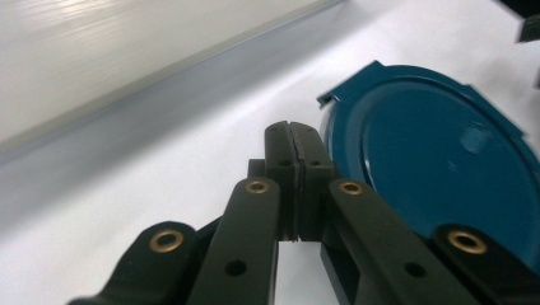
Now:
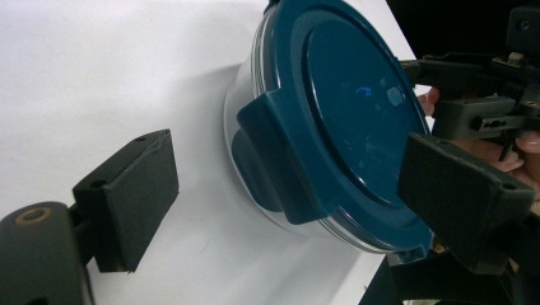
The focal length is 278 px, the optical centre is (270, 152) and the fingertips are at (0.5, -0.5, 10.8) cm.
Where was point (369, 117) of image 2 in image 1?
[441, 180]
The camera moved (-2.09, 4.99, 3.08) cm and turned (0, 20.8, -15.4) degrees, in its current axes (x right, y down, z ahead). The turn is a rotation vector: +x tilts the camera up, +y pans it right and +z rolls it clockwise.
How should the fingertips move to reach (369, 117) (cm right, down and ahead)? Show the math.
In image 1: (441, 180)
Lens distortion: small
Without the rotation = (441, 180) rotated by (0, -20.8, 15.4) degrees = (313, 203)
Parallax in y = 203 - 117 = 86 px
Pixels from centre = 203 - 152 = 51 px
Depth = (focal length · move down - pixels from centre · move ahead) / parallax = (278 · 4.99 - 51 · 3.08) / 86 = (1387.22 - 157.08) / 86 = 1230.14 / 86 = 14.3 cm
Right of the camera = (x - centre x) · depth / focal length = (369 - 270) · 14.3 / 278 = 5.1 cm
Down from the camera = (y - centre y) · depth / focal length = (117 - 152) · 14.3 / 278 = -1.8 cm
From the fingertips = (right, down, depth) - fingertips = (5.1, -1.8, 14.3) - (0.5, -0.5, 10.8) = (4.6, -1.3, 3.5) cm
Between the fingers? no
